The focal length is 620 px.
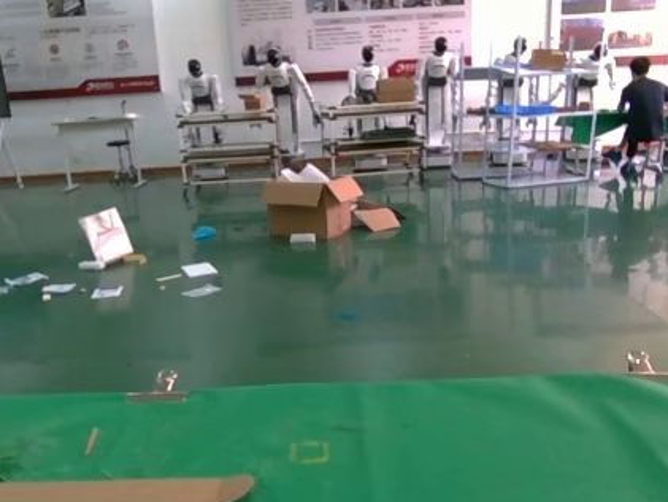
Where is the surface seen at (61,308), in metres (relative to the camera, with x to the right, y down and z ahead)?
(-1.533, 0.326, 3.438)

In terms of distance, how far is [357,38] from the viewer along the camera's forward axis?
7305mm

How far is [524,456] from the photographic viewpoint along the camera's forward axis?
0.60 metres

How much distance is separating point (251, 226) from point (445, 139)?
3.01 meters

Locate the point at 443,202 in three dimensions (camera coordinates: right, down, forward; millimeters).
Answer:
(996, -437, 5742)

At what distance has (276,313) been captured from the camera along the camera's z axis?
3306mm

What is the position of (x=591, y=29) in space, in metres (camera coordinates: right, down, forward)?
(2.802, -2.412, 6.928)

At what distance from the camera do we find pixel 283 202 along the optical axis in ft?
14.34

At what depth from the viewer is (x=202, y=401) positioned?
28.88 inches

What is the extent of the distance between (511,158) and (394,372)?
14.564 ft

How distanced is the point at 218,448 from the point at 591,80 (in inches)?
275.84

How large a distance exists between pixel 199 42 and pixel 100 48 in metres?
1.13

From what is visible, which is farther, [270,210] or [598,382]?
[270,210]

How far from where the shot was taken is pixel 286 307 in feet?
11.18

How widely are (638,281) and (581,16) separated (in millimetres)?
4308

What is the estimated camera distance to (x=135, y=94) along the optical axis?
7357 mm

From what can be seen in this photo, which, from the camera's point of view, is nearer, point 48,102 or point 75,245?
point 75,245

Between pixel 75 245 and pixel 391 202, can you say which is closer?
pixel 75 245

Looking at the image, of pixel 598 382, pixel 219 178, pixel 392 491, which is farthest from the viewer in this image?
pixel 219 178

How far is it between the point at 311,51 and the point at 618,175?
370.9cm

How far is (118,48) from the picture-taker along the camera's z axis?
7.22m

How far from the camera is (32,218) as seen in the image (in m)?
5.59

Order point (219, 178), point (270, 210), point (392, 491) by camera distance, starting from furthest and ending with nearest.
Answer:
1. point (219, 178)
2. point (270, 210)
3. point (392, 491)
